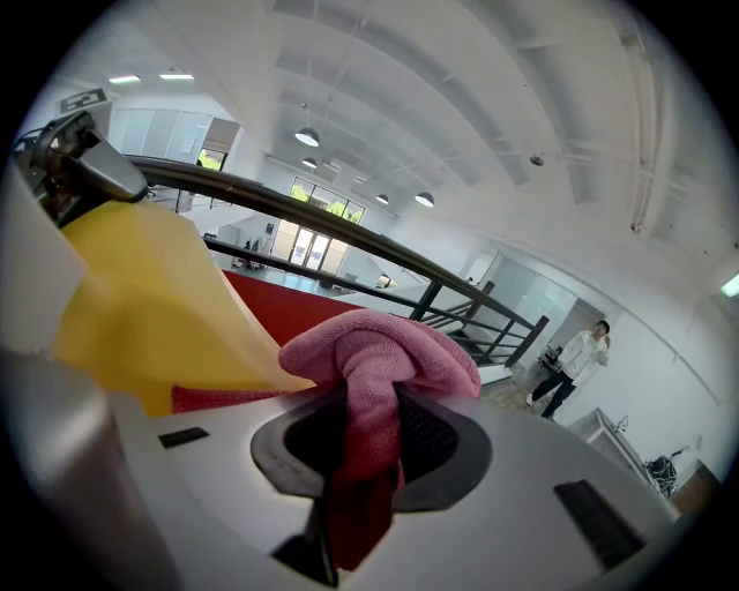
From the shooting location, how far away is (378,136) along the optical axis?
352.0 centimetres

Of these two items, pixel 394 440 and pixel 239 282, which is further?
pixel 239 282

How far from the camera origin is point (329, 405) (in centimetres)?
7.4

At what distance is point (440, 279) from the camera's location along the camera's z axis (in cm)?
87.4

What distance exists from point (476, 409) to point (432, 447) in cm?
2.7

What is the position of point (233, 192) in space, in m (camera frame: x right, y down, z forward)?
(-0.427, -0.322, 0.404)

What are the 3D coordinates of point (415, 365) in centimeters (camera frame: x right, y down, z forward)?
(2.5, 4.0, 9.7)

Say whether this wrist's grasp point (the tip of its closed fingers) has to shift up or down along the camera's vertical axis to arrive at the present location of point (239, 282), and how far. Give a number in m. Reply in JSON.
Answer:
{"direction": "up", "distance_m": 0.096}

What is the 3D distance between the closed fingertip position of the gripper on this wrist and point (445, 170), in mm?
5416

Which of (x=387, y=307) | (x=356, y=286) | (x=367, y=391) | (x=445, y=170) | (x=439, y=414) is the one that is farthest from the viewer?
(x=445, y=170)

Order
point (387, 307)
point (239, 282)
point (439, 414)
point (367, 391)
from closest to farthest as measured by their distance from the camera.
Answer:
point (439, 414), point (367, 391), point (239, 282), point (387, 307)

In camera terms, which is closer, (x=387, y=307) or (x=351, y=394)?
(x=351, y=394)

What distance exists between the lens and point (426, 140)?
122.21 inches

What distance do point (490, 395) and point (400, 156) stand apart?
5.69 meters

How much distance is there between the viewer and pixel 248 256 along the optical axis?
21.71 inches

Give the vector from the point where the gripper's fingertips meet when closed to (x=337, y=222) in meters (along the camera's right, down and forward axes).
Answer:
(-0.115, -0.313, 0.466)

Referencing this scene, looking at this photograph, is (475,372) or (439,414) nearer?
(439,414)

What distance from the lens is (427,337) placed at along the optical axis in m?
0.10

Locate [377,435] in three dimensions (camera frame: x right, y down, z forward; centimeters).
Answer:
(0.2, 7.7, 8.2)

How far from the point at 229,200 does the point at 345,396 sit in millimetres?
655

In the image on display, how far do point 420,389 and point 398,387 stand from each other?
0.01 metres

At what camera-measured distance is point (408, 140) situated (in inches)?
130.49

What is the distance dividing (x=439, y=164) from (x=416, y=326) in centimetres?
529.3

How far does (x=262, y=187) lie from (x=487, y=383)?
2.87m

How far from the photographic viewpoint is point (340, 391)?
0.09 metres

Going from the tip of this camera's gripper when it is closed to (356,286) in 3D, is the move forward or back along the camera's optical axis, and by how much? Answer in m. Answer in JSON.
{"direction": "forward", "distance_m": 0.650}

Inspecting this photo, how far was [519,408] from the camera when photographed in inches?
70.28
